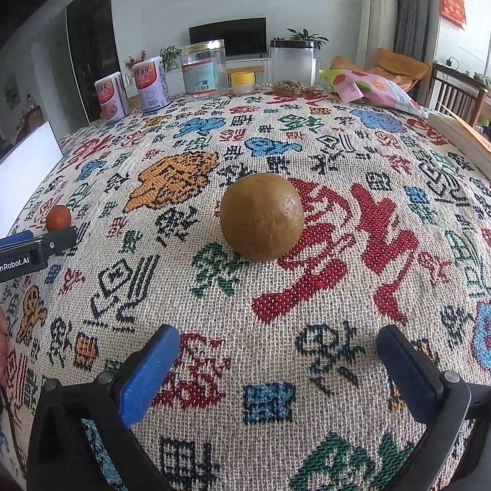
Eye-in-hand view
From the image, the width of the smooth brown round fruit is estimated at 4 cm.
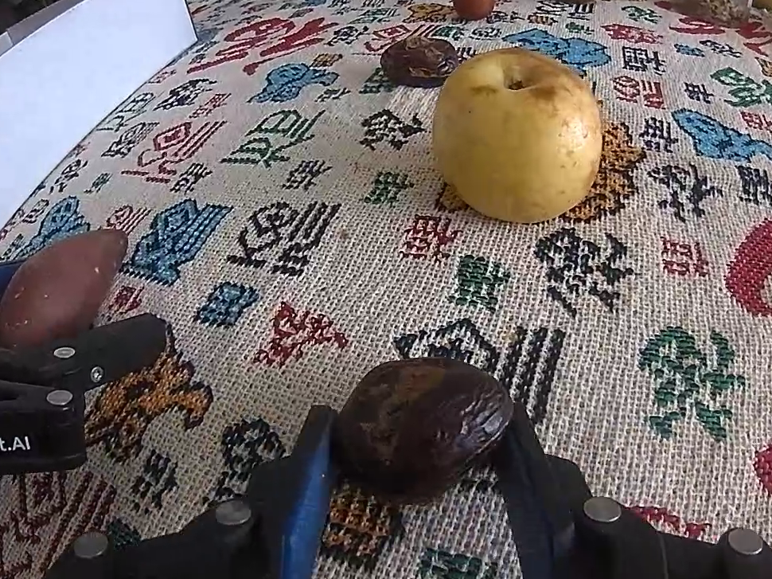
From the image, the width of the dark wrinkled fruit at (423, 423) is estimated at 3 cm.
